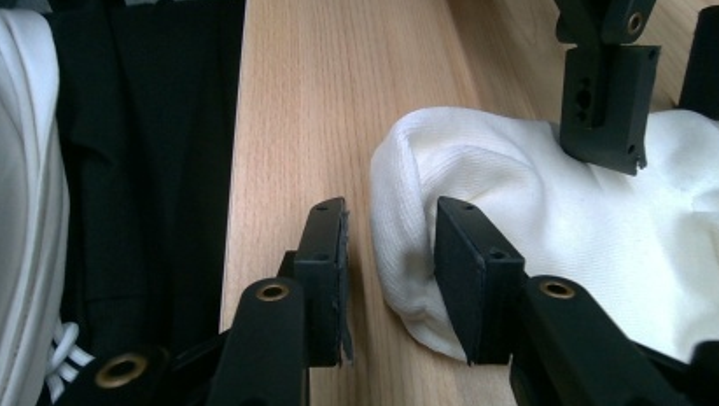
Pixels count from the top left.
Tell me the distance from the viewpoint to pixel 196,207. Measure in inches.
7.2

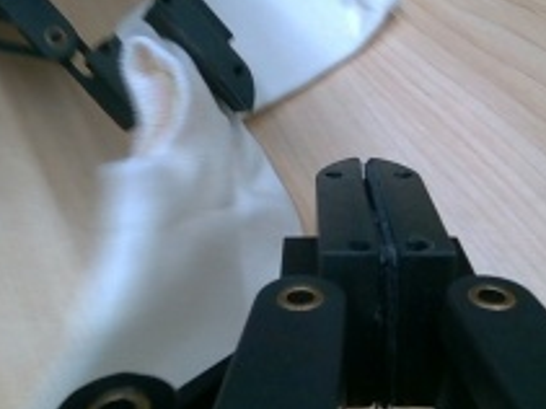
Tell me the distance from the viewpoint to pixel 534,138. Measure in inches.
7.7

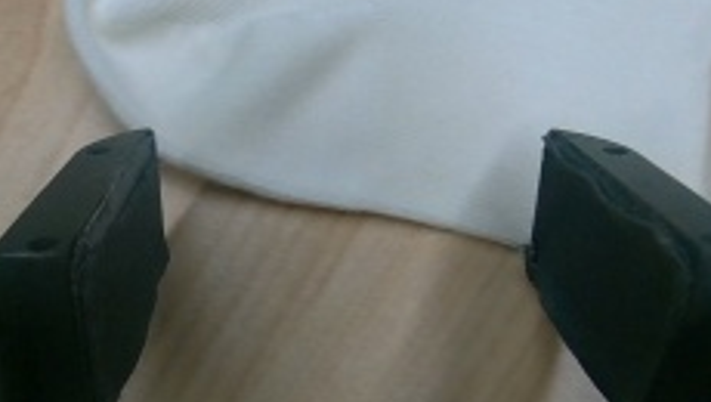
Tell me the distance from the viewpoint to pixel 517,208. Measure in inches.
4.4

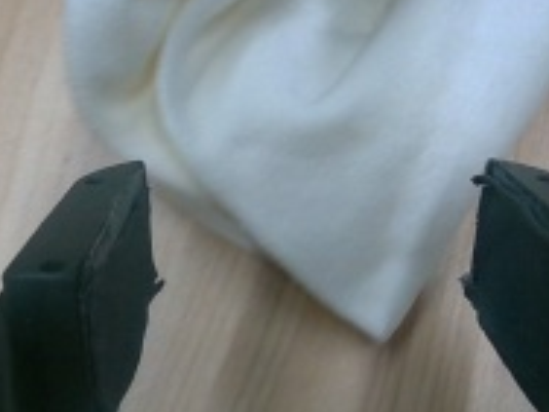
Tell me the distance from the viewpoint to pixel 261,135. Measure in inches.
4.0

